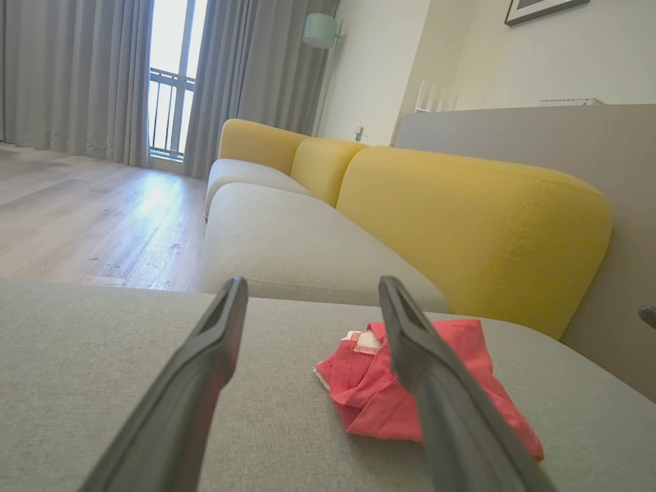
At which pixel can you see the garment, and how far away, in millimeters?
[365, 389], 252 millimeters

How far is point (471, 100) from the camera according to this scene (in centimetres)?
178.9

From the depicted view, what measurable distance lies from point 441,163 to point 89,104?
344.1 cm

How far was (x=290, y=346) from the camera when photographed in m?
0.356

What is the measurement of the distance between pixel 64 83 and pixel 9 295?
3678 millimetres

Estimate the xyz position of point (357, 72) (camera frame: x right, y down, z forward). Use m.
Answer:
(0.225, -1.358, 2.663)

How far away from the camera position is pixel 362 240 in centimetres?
104.8

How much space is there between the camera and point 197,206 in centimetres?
239.6

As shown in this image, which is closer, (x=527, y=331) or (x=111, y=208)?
(x=527, y=331)

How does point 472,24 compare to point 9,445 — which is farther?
point 472,24

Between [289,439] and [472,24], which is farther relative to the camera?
[472,24]

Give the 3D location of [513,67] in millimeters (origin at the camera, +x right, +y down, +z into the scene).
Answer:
(841, -812, 1561)

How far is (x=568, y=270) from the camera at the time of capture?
79.4 cm

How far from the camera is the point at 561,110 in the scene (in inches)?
40.09

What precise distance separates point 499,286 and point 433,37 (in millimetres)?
1621

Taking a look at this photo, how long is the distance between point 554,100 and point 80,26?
3719 millimetres

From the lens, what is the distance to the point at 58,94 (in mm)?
2935

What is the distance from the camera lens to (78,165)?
8.858 feet
